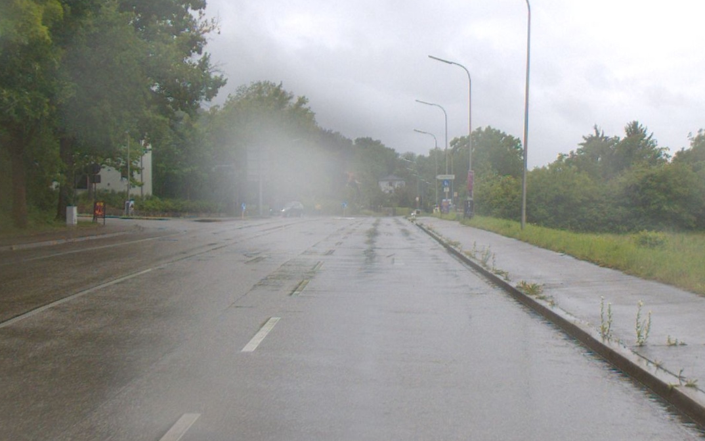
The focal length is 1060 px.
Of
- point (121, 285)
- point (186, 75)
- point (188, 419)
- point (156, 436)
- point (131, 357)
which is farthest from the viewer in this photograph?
point (186, 75)

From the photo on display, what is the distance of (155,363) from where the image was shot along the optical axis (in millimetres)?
9627

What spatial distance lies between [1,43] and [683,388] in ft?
59.8

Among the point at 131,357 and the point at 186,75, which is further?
the point at 186,75

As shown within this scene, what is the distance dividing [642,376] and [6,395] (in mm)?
5225

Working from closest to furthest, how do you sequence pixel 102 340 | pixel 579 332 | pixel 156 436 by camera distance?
pixel 156 436, pixel 102 340, pixel 579 332

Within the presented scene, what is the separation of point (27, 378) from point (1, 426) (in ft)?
6.34

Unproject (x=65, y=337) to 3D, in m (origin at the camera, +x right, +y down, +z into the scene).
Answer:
(-3.01, 1.17, 11.34)

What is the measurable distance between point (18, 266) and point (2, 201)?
25.4 meters

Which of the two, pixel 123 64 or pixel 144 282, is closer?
pixel 144 282

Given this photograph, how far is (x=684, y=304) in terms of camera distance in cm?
1344

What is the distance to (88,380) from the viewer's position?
343 inches

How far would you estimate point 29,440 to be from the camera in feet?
21.8

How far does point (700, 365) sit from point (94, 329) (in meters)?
6.67

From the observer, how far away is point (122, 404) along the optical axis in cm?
768

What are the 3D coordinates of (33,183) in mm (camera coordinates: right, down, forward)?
(-16347, -1820, 55221)

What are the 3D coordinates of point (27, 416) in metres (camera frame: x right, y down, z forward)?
(-2.18, 1.25, 7.28)

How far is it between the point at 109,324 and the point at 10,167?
122 ft

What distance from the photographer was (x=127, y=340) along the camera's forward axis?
1114 cm

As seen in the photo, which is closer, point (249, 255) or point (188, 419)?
point (188, 419)

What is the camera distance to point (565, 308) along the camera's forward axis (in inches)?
538

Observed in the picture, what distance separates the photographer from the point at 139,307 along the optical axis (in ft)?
48.0

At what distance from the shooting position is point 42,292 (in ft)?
55.7
